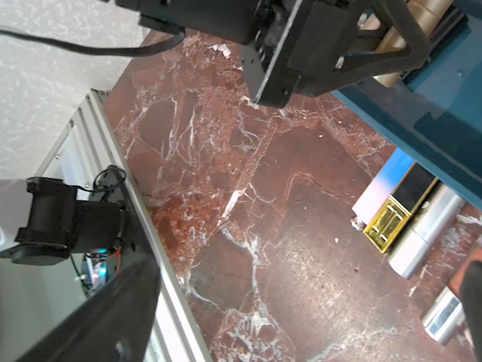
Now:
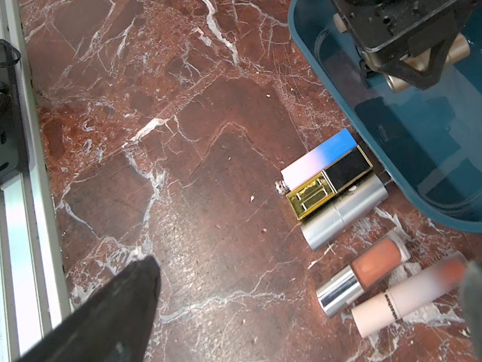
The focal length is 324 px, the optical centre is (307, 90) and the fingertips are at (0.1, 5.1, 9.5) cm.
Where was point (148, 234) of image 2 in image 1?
[260, 298]
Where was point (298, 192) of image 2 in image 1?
[373, 224]
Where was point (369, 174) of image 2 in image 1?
[437, 185]
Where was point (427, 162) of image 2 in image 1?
out of view
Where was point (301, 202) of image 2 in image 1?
[380, 234]
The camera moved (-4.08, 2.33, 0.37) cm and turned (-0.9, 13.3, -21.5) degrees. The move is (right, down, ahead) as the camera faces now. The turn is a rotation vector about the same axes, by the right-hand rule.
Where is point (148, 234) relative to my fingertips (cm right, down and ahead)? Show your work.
Same point in image 1: (260, 298)
Lens distortion: small, but non-square pixels can throw off triangulation
Estimated depth ~ 30.1 cm
Right of the camera ~ -14.8 cm
Down from the camera ~ 12.5 cm
From the fingertips = (right, down, depth) - fingertips = (-14.8, 12.5, 30.1) - (0.1, 5.1, 9.5) = (-14.9, 7.4, 20.6) cm
Between the fingers? no
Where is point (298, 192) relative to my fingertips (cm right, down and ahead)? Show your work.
Same point in image 1: (373, 224)
Lens distortion: small, but non-square pixels can throw off triangulation
Estimated depth ~ 27.3 cm
Right of the camera ~ -0.8 cm
Down from the camera ~ 8.0 cm
From the fingertips = (right, down, depth) - fingertips = (-0.8, 8.0, 27.3) - (0.1, 5.1, 9.5) = (-0.9, 2.9, 17.8) cm
Between the fingers? no
